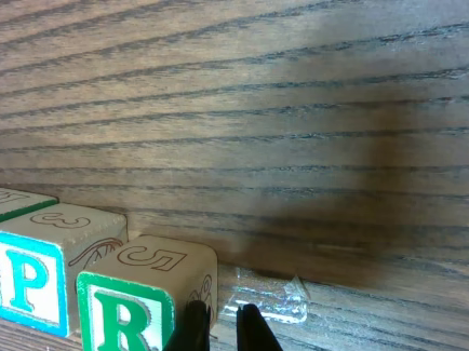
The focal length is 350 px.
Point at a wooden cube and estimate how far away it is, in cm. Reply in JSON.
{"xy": [47, 243], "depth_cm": 9.6}
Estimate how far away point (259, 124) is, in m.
0.100
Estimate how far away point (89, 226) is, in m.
0.110
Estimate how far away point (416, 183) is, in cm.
9.1
